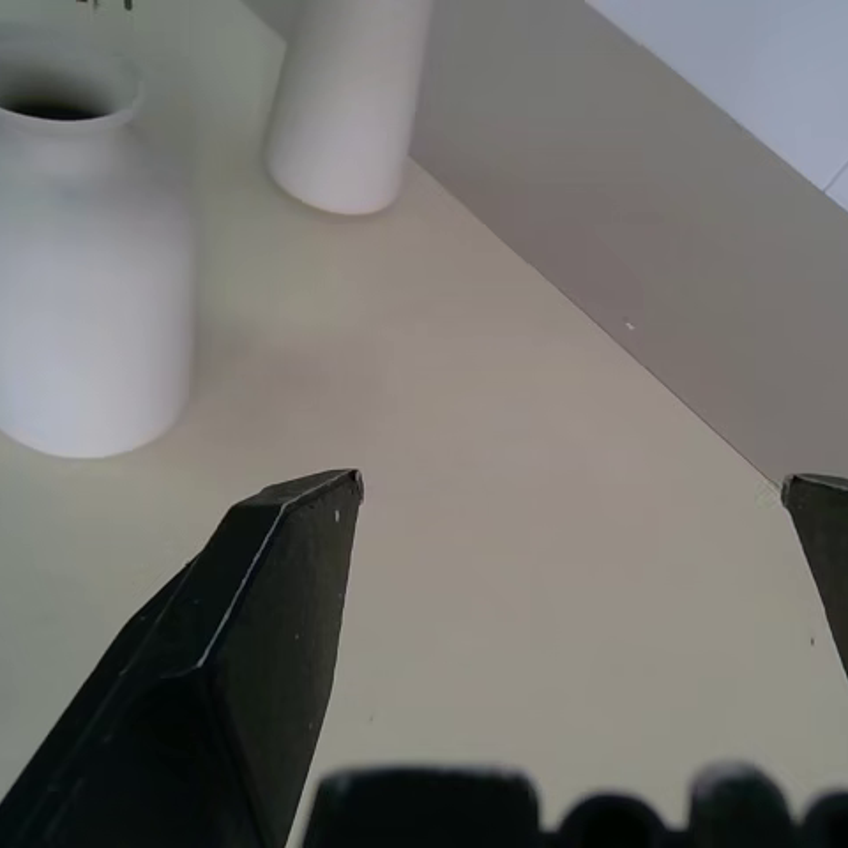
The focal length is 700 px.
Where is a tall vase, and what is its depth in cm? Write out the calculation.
Pixel: (343, 106)
Opposite edges: (278, 89), (416, 112)
Size in pixels = √((416 - 278)² + (112 - 89)²) = 140 px
True size ≈ 7.7 cm
Distance from the camera = focal length · true size / size in pixels = 700 · 7.7 / 140 = 38.5 cm
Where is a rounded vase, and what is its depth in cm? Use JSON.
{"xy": [69, 265], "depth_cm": 20.4}
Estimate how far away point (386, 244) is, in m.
0.43
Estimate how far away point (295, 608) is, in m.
0.08
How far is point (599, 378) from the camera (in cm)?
45.0
